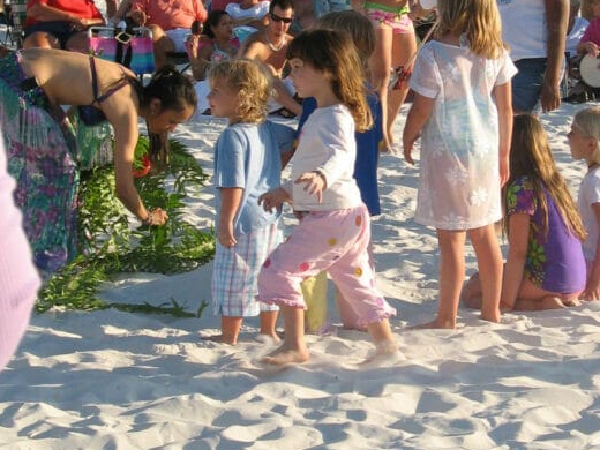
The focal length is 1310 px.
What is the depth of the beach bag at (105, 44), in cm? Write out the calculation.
Edge pixels: (107, 26), (107, 60)
Actual size: about 28.5 cm
Apparent size = 60 - 26 = 34 px
Distance = focal length * actual size / apparent size = 1310 * 28.5 / 34 = 1098.1 cm
